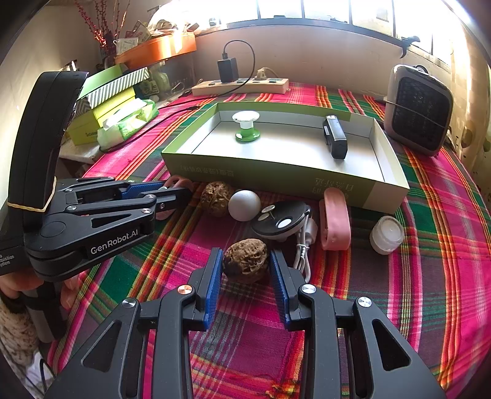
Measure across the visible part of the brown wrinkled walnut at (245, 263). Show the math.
Actual size ≈ 2.7 cm
Edge pixels: (245, 239), (245, 283)
Size in the image = 283 - 239 = 44 px
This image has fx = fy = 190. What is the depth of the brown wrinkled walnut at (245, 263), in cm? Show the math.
Distance = focal length × actual size / size in the image = 190 × 2.7 / 44 = 11.7 cm
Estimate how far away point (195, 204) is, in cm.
17.4
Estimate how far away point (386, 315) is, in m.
0.087
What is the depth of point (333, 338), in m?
0.048
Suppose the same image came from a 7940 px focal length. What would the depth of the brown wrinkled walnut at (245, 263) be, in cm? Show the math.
Distance = focal length × actual size / size in the image = 7940 × 2.7 / 44 = 487.2 cm
